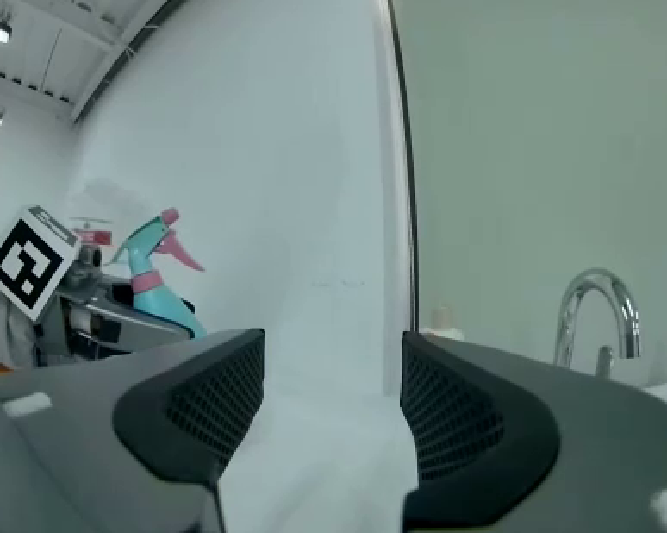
What is the depth value of the bottle at [161, 299]? Use cm. No need to be exact. Tell me briefly.
Its depth is about 24 centimeters.
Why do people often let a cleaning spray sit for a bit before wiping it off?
It gives the cleaner time to loosen dirt or kill germs.
Could you tell me how far apart the bottle at [161, 299] and the point at [328, 175] really are? Use cm. No need to be exact. Tell me briefly.
I get 38 centimeters.
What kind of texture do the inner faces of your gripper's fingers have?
A black grid-like mesh
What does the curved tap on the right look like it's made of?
Shiny chrome metal
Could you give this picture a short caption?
Gripper view beside a sink tap
